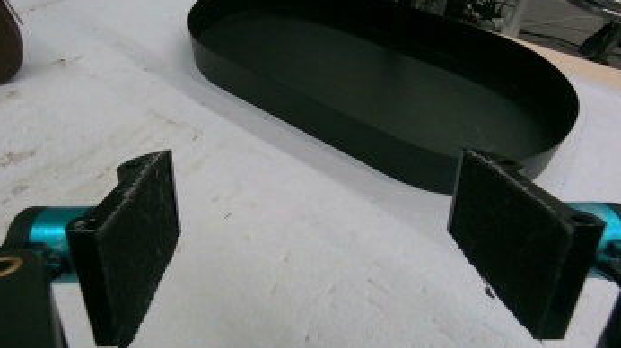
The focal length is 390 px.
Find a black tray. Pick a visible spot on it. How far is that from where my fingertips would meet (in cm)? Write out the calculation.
Where the fingertips would meet: at (313, 217), depth ≈ 11.2 cm
Black tray: at (408, 87), depth ≈ 30.2 cm
Forward = object depth − fingertip depth = 30.2 − 11.2 = 19.0 cm
Right of the fingertips ≈ 8.8 cm
Down from the fingertips ≈ -9.0 cm
Total distance = √(forward² + right² + down²) = √(19.0² + 8.8² + (-9.0)²) = 22.8 cm
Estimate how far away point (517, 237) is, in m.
0.083
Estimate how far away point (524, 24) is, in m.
1.709
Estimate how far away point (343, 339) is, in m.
0.174
